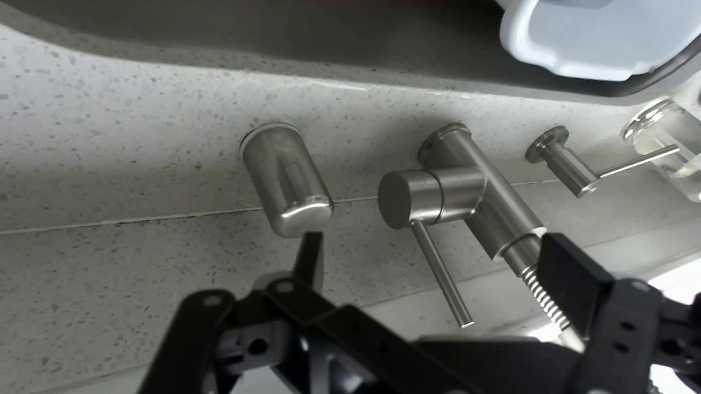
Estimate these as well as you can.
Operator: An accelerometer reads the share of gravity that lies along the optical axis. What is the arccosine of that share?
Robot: 56 deg
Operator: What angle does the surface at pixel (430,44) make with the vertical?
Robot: 3 deg
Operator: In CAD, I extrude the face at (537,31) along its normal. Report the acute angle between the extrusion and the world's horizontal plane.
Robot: 56 deg
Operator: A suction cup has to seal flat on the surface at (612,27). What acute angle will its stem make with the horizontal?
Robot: 24 deg
